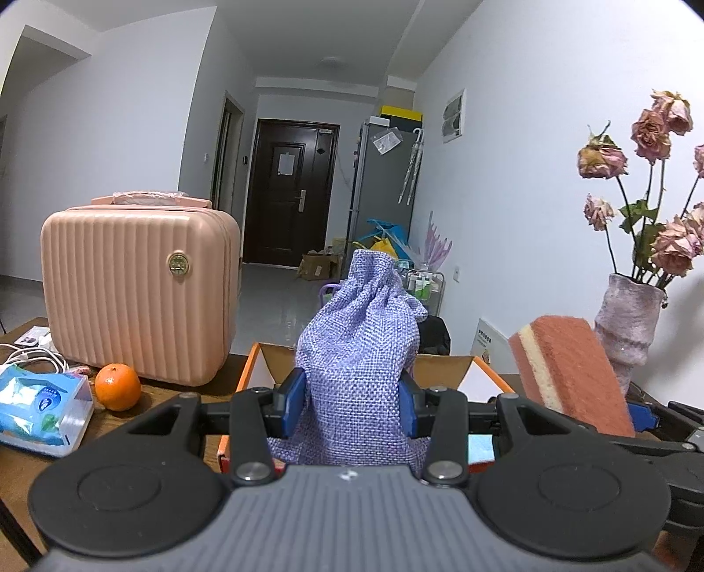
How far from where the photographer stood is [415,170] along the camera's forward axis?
9.177ft

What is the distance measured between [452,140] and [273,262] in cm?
337.3

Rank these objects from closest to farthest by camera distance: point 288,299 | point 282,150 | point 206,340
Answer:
point 206,340
point 288,299
point 282,150

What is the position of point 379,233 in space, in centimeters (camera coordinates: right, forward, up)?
(24.3, 274.7, 51.2)

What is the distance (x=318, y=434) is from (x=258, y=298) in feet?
10.680

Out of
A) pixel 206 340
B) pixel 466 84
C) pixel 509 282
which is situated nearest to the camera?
pixel 206 340

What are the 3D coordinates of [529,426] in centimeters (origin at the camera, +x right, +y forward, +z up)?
(5.6, 8.6, -4.1)

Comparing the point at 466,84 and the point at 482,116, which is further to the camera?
the point at 466,84

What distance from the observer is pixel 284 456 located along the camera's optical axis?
13.7cm

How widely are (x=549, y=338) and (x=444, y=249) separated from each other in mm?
1993

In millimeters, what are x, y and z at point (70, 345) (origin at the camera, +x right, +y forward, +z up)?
(-416, 351, -76)

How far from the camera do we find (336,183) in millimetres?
4491

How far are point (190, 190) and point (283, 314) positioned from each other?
4.626 ft

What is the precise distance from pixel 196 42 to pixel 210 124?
86.0cm

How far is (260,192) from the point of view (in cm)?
443.5

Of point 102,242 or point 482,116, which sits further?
point 482,116

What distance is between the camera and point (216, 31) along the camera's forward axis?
2.005 metres

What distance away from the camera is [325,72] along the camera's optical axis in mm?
3492

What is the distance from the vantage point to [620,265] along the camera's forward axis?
660 millimetres

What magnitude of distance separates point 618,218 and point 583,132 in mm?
349

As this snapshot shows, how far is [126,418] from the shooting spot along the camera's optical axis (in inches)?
12.24

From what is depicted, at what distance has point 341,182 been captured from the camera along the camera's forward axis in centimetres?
449.5

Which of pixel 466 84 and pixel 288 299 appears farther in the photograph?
pixel 288 299
